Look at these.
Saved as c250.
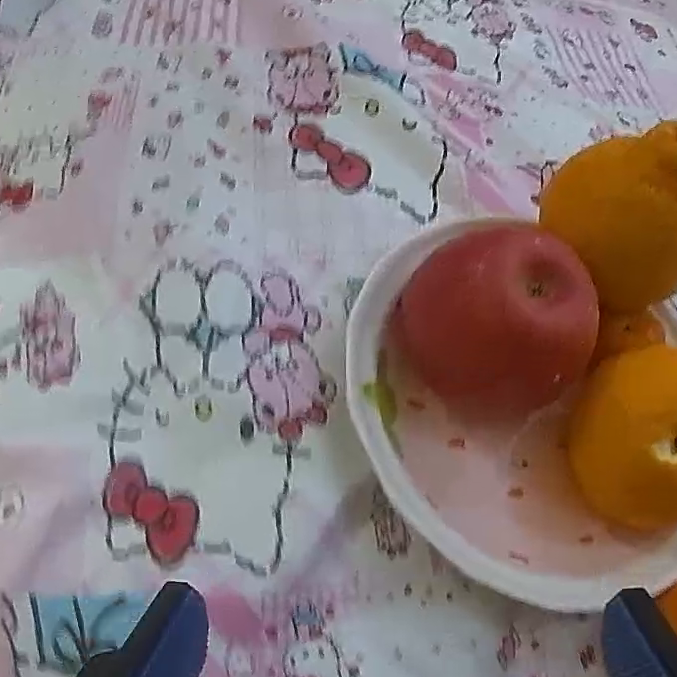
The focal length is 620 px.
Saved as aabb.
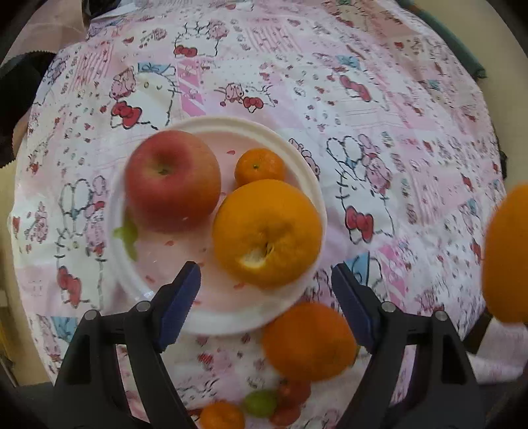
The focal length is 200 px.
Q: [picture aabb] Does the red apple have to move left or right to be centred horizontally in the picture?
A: Right.
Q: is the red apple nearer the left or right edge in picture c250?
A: Right.
